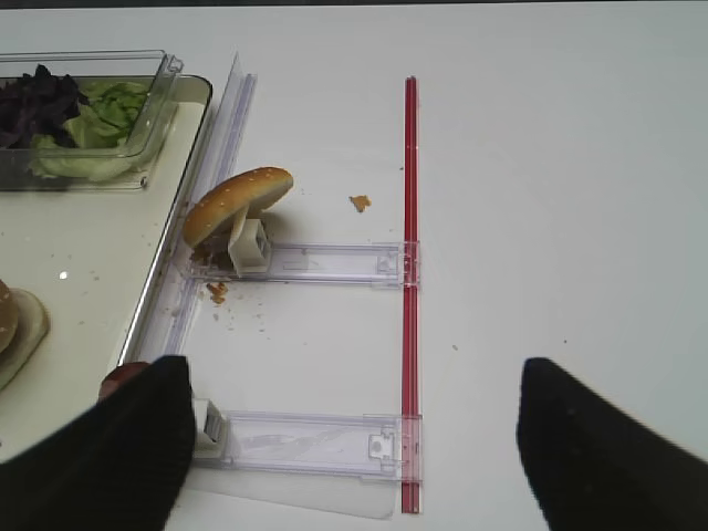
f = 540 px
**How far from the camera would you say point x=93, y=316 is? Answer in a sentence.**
From the viewpoint of this photo, point x=93, y=316 is 39.2 cm away.

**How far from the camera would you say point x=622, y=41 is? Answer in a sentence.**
From the viewpoint of this photo, point x=622, y=41 is 56.6 cm away.

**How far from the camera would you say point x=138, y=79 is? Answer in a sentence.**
From the viewpoint of this photo, point x=138, y=79 is 52.0 cm away.

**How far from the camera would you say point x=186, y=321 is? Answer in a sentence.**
From the viewpoint of this photo, point x=186, y=321 is 38.8 cm away.

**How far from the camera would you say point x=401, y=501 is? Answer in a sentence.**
From the viewpoint of this photo, point x=401, y=501 is 31.1 cm away.

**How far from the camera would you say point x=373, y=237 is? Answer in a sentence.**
From the viewpoint of this photo, point x=373, y=237 is 42.7 cm away.

